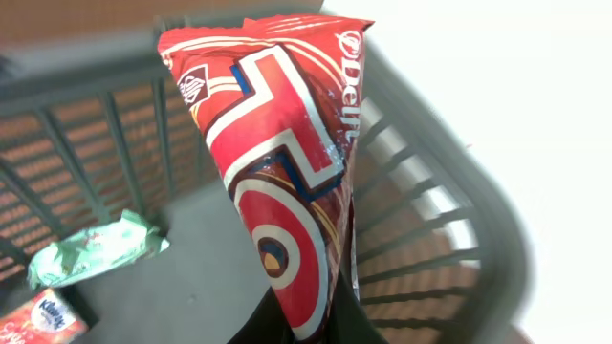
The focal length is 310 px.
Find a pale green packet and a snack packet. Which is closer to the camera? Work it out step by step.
Pale green packet: pixel (105, 247), depth ≈ 31.8 cm
Snack packet: pixel (43, 323), depth ≈ 28.3 cm
Comparison: 28.3 < 31.8
Closer to the camera: snack packet
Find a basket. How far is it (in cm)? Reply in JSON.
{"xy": [105, 154], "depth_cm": 25.7}
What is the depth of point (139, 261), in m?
0.358
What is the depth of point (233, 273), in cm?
39.1
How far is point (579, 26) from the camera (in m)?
0.328
